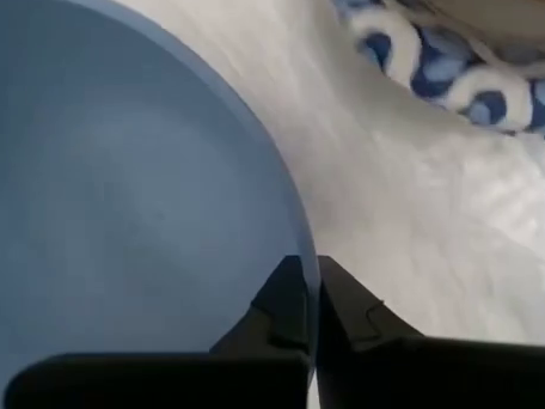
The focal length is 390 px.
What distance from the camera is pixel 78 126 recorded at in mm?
134

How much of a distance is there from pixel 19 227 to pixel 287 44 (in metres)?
0.128

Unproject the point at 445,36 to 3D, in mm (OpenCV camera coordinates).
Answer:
(46, -45, 105)

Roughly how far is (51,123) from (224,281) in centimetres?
8.2

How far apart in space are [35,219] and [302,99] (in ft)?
0.381

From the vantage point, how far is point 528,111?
96 mm

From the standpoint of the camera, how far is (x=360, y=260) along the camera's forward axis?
167 mm

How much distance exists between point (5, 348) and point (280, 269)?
120mm

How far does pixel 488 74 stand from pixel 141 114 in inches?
4.01

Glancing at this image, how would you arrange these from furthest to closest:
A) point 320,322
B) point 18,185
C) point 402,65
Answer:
1. point 18,185
2. point 402,65
3. point 320,322

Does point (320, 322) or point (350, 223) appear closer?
point (320, 322)

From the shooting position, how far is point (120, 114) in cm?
13.0

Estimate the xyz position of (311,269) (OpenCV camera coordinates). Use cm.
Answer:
(0.9, 1.5, 9.2)

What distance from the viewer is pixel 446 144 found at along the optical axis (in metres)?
0.152

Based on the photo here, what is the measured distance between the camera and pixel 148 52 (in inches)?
4.19

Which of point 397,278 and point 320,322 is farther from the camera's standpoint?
point 397,278

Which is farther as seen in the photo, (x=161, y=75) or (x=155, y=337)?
(x=155, y=337)

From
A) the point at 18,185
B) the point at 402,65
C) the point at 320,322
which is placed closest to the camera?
the point at 320,322

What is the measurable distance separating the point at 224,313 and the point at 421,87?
9.9cm

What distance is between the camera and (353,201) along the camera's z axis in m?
0.163

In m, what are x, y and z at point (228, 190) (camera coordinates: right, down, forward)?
(-0.015, -0.005, 0.132)

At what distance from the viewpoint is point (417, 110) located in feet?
0.498

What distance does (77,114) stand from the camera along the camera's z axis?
0.131 metres
